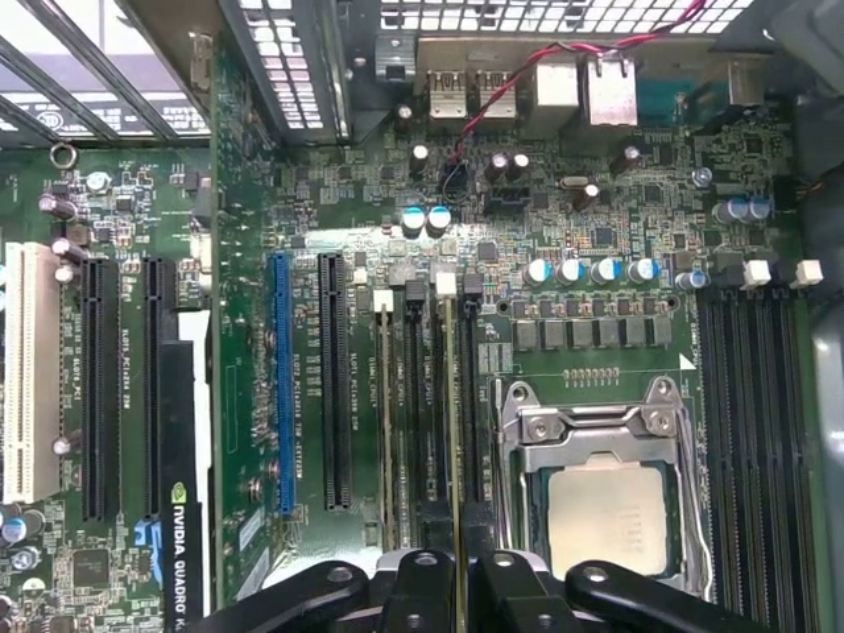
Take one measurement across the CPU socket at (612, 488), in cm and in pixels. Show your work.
Actual size ≈ 7.2 cm
Opposite edges: (505, 491), (696, 486)
Size in pixels = √((696 - 505)² + (491 - 486)²) = 191 px
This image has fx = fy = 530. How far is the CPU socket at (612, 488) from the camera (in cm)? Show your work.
Depth = focal length × actual size / size in pixels = 530 × 7.2 / 191 = 20.0 cm
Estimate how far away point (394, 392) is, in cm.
19.0
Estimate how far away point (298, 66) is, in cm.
14.3
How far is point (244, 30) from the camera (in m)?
0.12
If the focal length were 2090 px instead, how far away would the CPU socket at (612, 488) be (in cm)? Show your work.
Depth = focal length × actual size / size in pixels = 2090 × 7.2 / 191 = 78.8 cm
